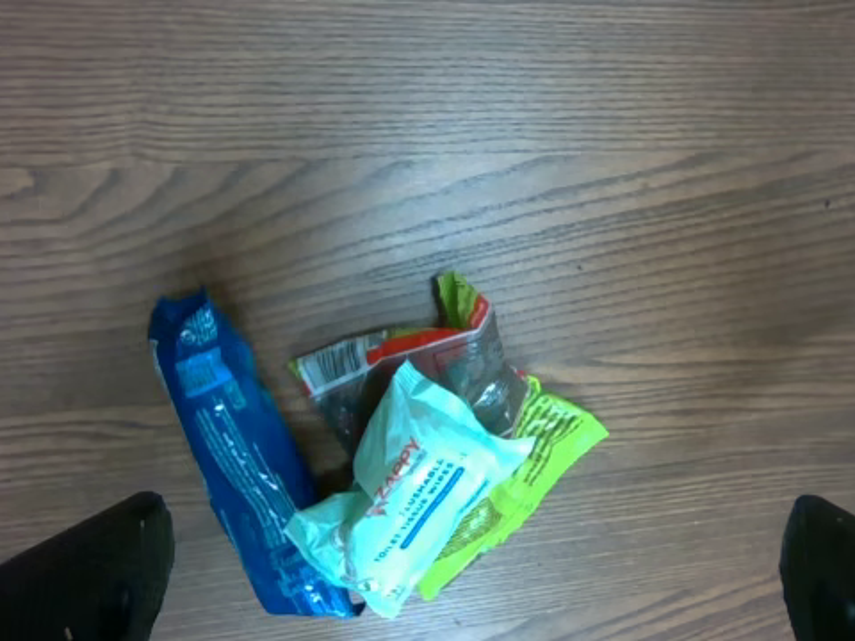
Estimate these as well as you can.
Say whether the arm needs to shift left or right to align with the blue packet at <255, 472>. -> left
What advance is still needed to bring the fingertips level with the green packet at <556, 421>? -> ~21.2 centimeters
How far is the barcode at <333, 364> from the end of the gripper fingers? -> ~22.0 centimeters
How far must the arm move sideways so the gripper is aligned with the green packet at <556, 421>? -> right by 5.2 centimeters
fingertips to the blue packet at <255, 472>, forward component along the tool axis only? -> ~15.2 centimeters
